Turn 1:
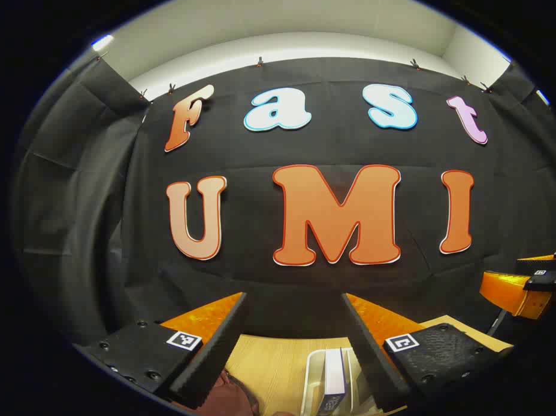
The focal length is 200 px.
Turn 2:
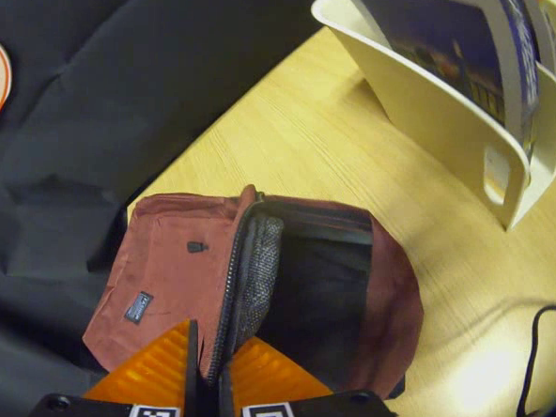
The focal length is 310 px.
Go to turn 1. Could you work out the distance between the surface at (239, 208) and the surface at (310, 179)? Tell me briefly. Roughly 240 mm.
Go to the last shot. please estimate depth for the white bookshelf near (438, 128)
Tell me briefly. It's 258 mm away.
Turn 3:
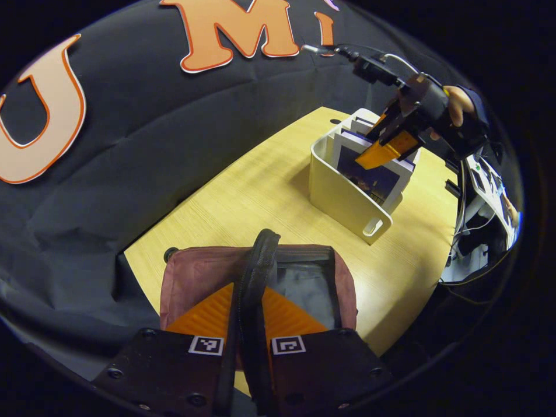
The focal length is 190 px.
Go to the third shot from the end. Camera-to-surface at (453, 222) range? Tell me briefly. Its depth is about 390 mm.
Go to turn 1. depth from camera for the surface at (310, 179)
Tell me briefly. I'd say 549 mm.
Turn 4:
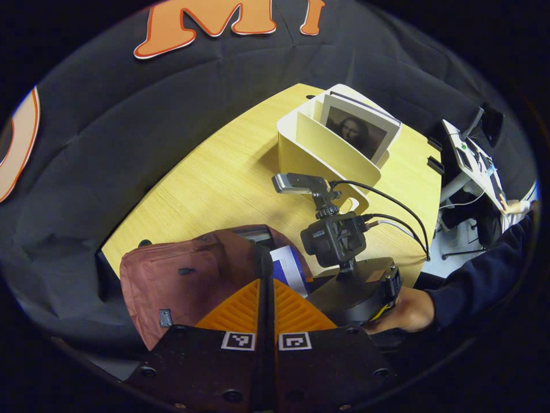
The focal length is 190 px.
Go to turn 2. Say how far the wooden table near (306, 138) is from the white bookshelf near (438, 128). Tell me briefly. I get 248 mm.
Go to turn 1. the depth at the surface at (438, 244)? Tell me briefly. That's 419 mm.
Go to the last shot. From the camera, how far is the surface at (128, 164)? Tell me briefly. Approximately 332 mm.
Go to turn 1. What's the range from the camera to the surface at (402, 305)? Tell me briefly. The camera is 491 mm from the surface at (402, 305).
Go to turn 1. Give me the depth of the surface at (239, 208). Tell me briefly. The depth is 597 mm.
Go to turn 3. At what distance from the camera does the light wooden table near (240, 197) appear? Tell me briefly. 580 mm or so.
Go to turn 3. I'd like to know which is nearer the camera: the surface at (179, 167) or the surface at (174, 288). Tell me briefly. The surface at (174, 288), I think.
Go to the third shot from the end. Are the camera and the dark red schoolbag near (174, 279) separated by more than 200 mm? yes
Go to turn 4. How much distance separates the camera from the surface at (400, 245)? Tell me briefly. The depth is 431 mm.
